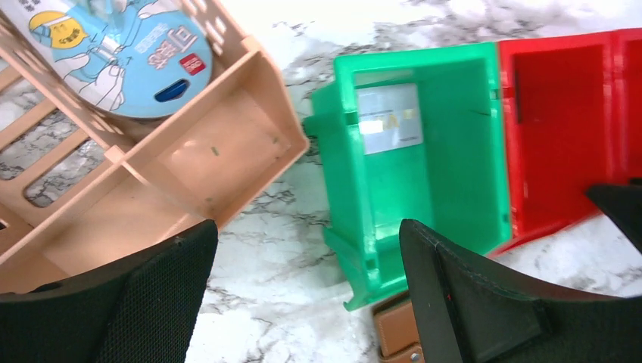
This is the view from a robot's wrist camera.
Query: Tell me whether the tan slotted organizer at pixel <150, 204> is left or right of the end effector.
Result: left
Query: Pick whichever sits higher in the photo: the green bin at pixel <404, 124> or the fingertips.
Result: the green bin at pixel <404, 124>
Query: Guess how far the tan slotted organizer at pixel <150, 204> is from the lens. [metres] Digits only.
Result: 0.205
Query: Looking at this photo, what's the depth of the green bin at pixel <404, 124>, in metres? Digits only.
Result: 0.287
